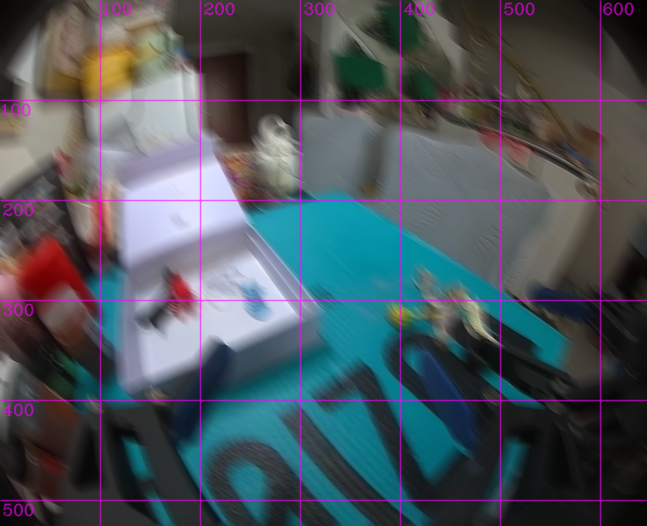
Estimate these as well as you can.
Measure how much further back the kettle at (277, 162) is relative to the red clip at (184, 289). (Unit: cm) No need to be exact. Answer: 23
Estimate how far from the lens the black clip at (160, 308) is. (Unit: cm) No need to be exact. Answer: 28
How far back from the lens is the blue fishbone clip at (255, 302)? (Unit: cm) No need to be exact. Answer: 31
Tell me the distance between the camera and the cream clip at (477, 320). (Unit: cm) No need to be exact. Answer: 28
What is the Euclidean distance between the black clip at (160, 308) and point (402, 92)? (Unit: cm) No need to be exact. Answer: 258
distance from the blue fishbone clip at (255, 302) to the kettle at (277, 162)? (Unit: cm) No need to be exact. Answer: 37
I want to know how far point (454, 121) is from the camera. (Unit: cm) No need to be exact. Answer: 124
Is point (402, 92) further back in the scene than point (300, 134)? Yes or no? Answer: yes
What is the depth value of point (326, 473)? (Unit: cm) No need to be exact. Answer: 17
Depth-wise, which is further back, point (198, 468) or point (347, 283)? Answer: point (347, 283)
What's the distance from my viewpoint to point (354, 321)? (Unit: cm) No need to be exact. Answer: 30
